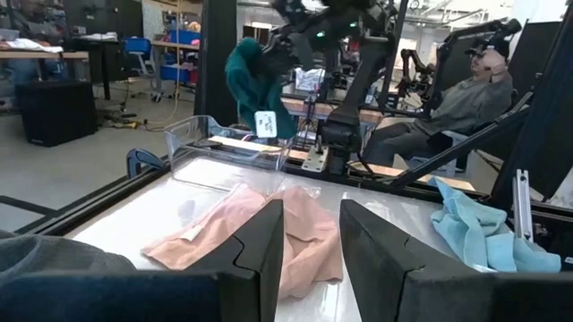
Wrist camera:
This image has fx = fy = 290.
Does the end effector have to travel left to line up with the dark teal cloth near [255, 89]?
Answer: Yes
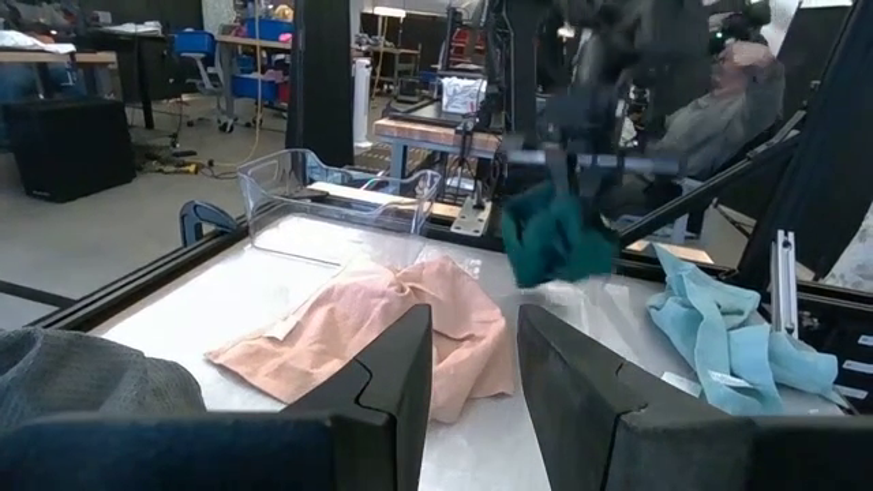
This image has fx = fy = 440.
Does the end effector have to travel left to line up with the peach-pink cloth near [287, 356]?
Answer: Yes
